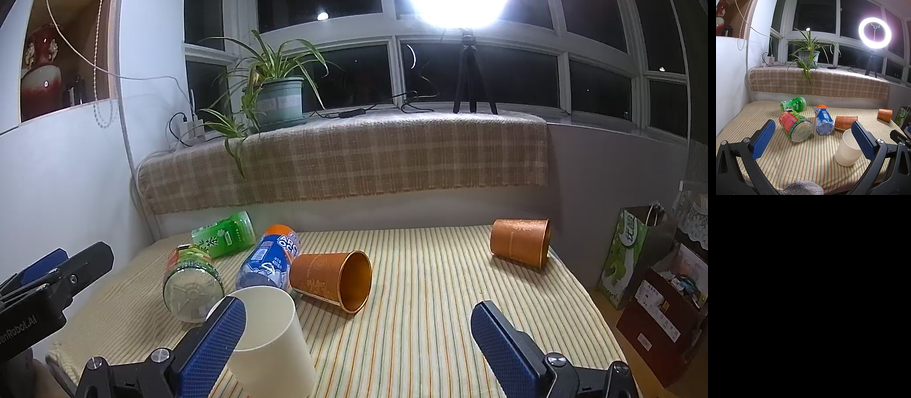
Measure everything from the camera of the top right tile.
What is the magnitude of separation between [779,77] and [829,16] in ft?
3.850

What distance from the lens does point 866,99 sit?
534 mm

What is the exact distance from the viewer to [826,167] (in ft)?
0.648

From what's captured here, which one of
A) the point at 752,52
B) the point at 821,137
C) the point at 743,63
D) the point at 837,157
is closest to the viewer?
the point at 837,157

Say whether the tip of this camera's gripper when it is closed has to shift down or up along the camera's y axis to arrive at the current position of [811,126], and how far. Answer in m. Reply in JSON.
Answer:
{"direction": "down", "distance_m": 0.060}

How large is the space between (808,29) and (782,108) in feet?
3.686

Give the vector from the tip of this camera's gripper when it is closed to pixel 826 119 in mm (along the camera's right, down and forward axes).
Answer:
(45, 43, 178)

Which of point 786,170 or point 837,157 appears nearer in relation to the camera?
point 786,170

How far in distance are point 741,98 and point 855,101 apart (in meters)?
0.704

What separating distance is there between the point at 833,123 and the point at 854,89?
29.2 cm

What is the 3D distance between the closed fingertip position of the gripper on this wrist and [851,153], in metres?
0.135

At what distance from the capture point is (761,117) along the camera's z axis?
0.372 m

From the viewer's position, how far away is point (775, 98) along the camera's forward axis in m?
0.526

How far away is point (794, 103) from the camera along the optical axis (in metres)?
0.423

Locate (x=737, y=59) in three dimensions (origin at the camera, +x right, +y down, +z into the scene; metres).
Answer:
(-0.411, -0.198, 0.336)

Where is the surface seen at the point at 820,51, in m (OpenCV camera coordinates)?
(0.099, -0.623, 1.147)

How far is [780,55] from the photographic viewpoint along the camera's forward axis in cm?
107.2

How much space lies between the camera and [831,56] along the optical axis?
1167 millimetres

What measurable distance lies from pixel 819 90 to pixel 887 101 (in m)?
0.546

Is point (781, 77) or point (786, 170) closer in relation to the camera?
point (786, 170)

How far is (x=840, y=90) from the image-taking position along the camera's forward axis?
1.665 ft

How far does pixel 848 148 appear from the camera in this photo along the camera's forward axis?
0.172m

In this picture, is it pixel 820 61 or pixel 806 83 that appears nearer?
pixel 806 83

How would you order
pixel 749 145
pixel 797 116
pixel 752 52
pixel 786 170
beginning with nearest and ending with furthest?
pixel 749 145 → pixel 786 170 → pixel 797 116 → pixel 752 52

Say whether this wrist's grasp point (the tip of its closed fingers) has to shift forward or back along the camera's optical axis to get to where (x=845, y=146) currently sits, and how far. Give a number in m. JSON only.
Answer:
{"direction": "forward", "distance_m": 0.046}

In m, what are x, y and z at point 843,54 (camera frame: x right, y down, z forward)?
(0.421, -0.592, 1.147)

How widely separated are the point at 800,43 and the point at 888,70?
61.16 inches
